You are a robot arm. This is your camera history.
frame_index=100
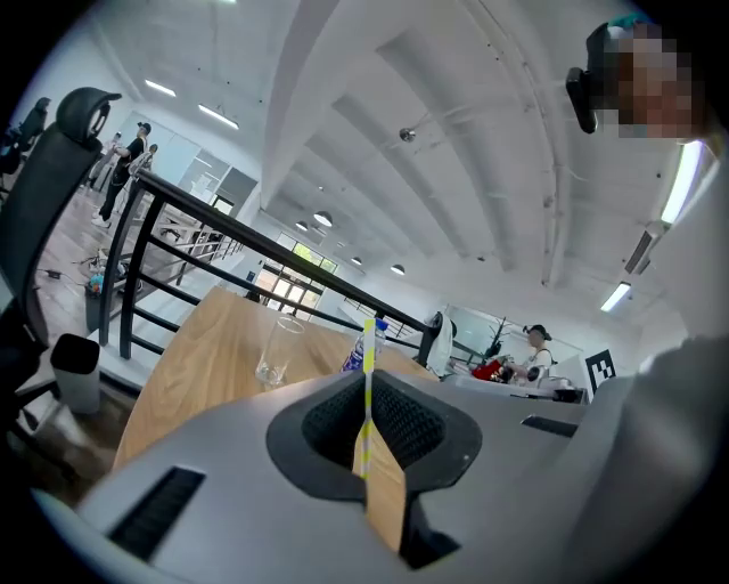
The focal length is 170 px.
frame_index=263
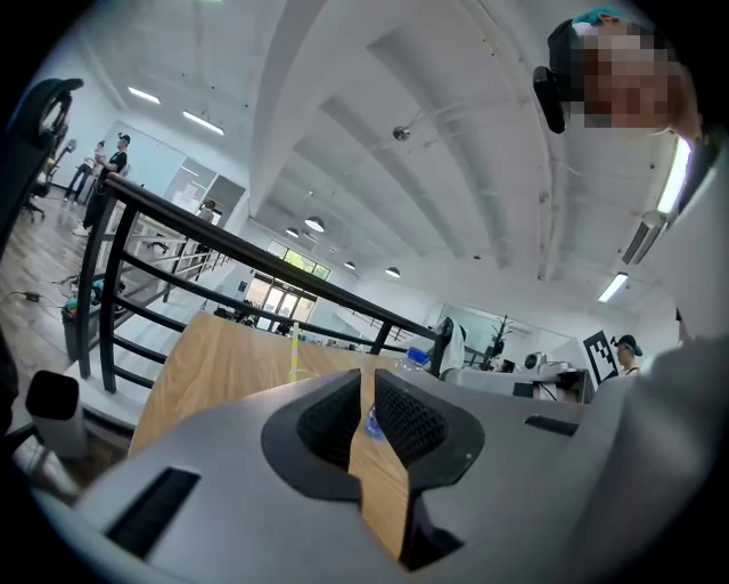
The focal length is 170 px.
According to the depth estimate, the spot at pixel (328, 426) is 0.07 m from the camera.
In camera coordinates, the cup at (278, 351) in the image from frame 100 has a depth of 0.36 m.
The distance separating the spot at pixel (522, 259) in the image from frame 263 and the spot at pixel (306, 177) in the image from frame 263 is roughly 7.01 m.
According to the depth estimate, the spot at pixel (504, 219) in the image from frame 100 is 3.32 m from the camera.
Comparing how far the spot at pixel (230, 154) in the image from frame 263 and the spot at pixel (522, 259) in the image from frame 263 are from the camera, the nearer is the spot at pixel (230, 154) in the image from frame 263.
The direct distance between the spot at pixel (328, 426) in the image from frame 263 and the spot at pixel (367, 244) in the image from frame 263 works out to 7.60 m.
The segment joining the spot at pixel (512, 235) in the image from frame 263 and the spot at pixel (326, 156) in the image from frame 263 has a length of 5.26 m.
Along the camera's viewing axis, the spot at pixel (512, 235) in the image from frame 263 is 3.59 m out.
